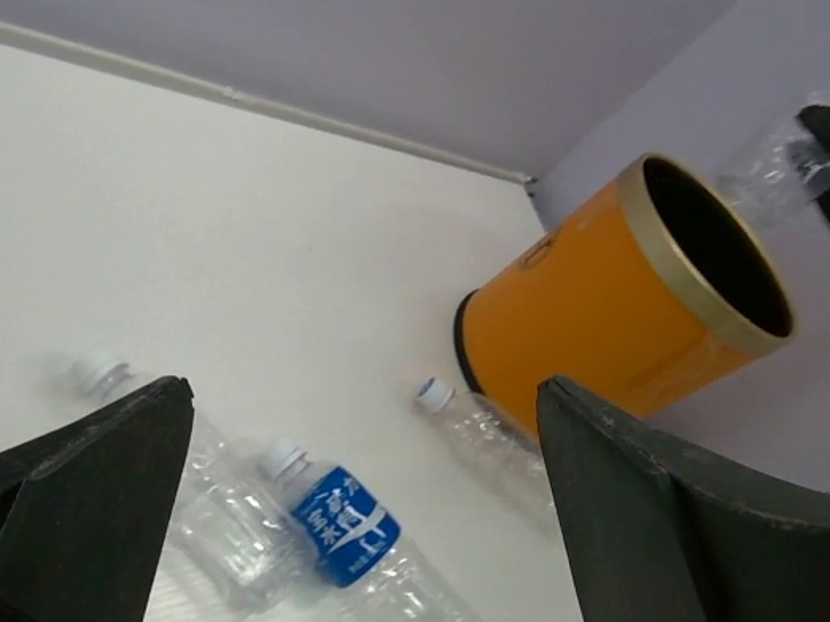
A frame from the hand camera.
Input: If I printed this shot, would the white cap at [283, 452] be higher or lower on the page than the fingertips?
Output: lower
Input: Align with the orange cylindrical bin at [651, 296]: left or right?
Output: right
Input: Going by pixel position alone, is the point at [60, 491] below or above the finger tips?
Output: below
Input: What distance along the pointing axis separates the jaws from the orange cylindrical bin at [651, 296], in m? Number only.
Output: 0.267
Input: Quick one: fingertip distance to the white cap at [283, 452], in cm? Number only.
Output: 33.0
